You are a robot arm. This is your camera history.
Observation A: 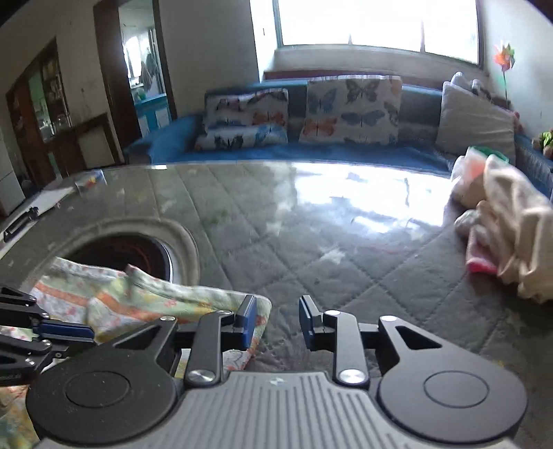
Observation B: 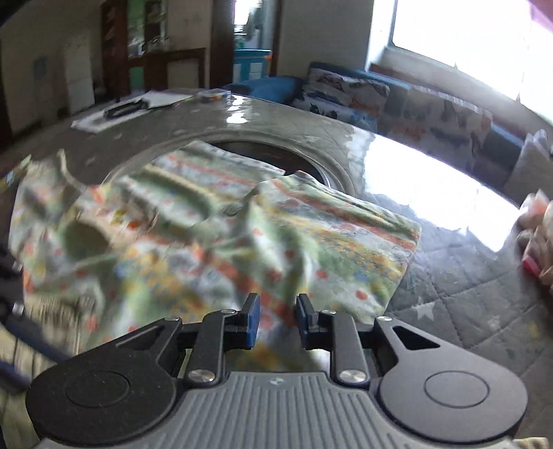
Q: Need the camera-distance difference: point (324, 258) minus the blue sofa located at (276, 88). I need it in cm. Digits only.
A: -126.5
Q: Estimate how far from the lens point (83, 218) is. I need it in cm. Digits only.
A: 20.2
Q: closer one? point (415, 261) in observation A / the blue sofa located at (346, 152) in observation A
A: point (415, 261) in observation A
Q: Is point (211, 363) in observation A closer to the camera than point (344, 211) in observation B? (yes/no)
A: Yes.
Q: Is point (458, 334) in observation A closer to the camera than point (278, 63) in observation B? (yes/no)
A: Yes.
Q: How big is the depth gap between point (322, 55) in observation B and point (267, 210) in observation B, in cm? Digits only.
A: 138.2
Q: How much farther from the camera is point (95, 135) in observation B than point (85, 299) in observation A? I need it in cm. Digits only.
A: 18.8
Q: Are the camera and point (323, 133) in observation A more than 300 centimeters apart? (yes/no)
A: No.
